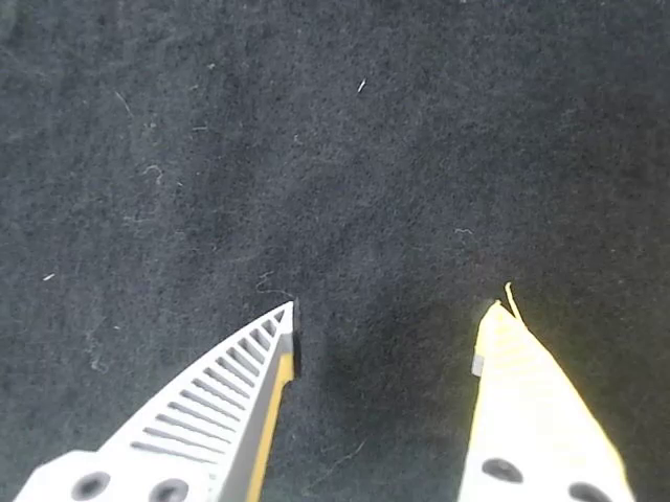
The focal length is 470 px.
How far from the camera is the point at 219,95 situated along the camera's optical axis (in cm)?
14.6

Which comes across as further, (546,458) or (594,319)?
(594,319)

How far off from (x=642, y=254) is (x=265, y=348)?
10.9 cm

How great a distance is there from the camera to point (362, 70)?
0.144 m

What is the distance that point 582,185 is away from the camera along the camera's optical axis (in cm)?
13.8

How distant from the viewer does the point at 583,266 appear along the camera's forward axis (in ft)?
0.447

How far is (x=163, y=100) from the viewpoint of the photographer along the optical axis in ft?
0.479

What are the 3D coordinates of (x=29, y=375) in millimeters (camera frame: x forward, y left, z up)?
(144, 88, -40)

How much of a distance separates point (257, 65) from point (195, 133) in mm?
28

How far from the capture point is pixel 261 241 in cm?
14.1

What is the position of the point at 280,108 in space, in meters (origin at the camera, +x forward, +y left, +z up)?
(0.145, 0.013, 0.041)

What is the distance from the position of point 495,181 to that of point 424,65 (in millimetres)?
41

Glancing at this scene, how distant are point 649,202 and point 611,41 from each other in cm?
4.9

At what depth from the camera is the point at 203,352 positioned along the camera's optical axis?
0.456 feet

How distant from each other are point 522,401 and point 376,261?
5.9 cm

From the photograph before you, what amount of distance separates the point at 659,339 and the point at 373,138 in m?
0.099

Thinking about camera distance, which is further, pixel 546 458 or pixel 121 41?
pixel 121 41

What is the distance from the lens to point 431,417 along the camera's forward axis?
0.443ft

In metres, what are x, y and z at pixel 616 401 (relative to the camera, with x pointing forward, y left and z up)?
(0.133, -0.082, -0.044)

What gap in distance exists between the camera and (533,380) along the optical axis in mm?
97
